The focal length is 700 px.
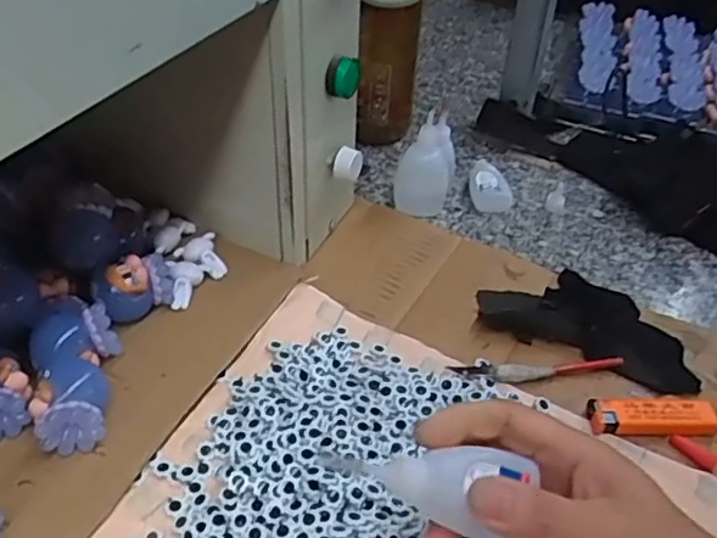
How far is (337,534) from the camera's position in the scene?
0.37 m

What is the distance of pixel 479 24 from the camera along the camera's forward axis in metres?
0.89

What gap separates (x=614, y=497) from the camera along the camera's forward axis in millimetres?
270

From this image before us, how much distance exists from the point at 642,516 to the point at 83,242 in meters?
0.37

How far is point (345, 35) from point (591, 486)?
0.33m

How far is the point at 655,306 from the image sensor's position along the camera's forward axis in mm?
538

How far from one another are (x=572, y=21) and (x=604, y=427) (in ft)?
1.94

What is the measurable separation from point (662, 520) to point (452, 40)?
70.6 cm

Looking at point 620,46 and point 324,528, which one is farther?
point 620,46

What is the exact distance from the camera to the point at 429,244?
57.3 cm

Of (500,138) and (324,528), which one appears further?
(500,138)

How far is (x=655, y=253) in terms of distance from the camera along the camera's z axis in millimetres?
580

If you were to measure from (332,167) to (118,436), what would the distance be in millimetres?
240

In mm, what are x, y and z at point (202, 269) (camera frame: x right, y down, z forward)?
(-112, 0, 505)

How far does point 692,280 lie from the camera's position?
0.56 metres

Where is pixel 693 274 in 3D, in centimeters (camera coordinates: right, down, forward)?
(26.9, 0.4, 56.4)

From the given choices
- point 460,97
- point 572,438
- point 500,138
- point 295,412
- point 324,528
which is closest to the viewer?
point 572,438

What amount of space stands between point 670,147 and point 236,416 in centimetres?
42.6

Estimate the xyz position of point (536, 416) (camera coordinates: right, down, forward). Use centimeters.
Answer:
(7.6, 6.3, 29.8)

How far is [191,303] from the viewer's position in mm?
492

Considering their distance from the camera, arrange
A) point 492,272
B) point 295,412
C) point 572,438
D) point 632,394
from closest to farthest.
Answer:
point 572,438, point 295,412, point 632,394, point 492,272

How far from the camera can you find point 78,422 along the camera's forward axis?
1.263 ft

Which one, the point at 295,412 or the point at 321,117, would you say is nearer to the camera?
the point at 295,412
